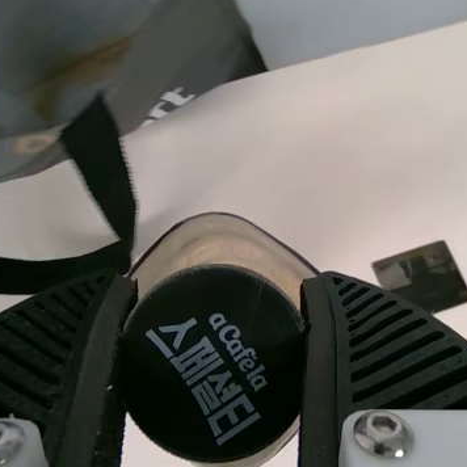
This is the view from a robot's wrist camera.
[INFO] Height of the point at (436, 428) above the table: 29cm.
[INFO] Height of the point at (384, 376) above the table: 28cm.
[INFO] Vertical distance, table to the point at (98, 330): 27cm.
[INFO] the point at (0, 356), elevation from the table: 28cm.
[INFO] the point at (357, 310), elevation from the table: 26cm.
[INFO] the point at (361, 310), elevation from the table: 26cm.
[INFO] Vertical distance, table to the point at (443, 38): 0cm.
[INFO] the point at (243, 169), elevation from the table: 0cm.
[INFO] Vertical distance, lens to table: 37cm.
